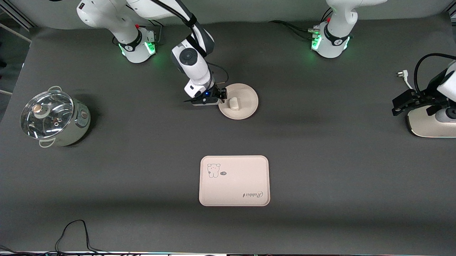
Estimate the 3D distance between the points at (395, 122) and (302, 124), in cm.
42.5
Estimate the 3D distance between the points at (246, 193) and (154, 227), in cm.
41.1
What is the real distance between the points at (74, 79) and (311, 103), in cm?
125.0
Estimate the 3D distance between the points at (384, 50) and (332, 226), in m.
0.951
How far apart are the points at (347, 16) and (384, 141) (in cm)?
57.4
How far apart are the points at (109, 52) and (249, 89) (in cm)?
81.6
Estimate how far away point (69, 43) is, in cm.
134.6
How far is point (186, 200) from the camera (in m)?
1.008
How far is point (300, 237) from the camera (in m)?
0.936
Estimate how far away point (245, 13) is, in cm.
129.2
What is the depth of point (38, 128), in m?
1.108
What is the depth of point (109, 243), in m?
0.961
